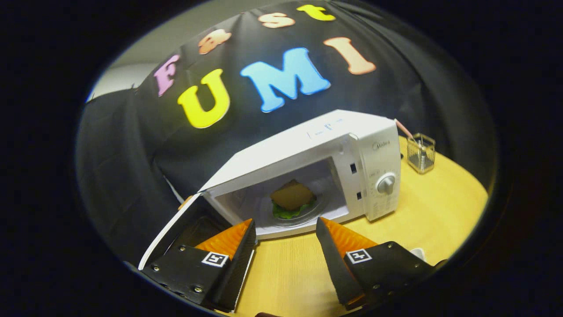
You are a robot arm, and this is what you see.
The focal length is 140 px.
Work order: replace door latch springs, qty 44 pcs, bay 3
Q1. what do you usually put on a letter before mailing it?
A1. a postage stamp

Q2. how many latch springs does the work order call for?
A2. 44 pcs

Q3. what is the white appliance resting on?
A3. a wooden table

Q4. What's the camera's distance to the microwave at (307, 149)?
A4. Approximately 0.22 m

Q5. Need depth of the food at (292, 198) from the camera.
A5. Approximately 0.40 m

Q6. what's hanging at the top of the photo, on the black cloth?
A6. colorful letters

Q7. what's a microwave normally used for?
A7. heating food

